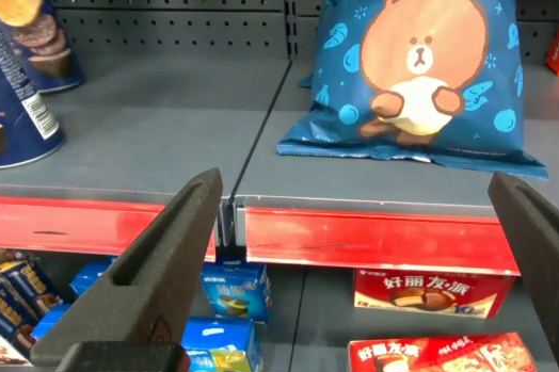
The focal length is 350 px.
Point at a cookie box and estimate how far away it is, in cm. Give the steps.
Pixel: (457, 356)
Endpoints: (349, 354), (529, 354)
Span in pixels = 529 − 349 = 180 px
Physical span ≈ 24.2 cm
Distance = focal length × physical span ÷ span in pixels = 350 × 24.2 ÷ 180 = 47.1 cm
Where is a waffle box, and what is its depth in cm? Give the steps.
Pixel: (424, 292)
Endpoints: (355, 289), (504, 298)
Span in pixels = √((504 − 355)² + (298 − 289)²) = 149 px
Physical span ≈ 25.2 cm
Distance = focal length × physical span ÷ span in pixels = 350 × 25.2 ÷ 149 = 59.2 cm
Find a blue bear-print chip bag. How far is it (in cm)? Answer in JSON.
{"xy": [416, 79], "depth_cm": 24.8}
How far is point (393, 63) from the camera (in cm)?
24.8
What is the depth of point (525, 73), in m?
0.436
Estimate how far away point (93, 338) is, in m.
0.063
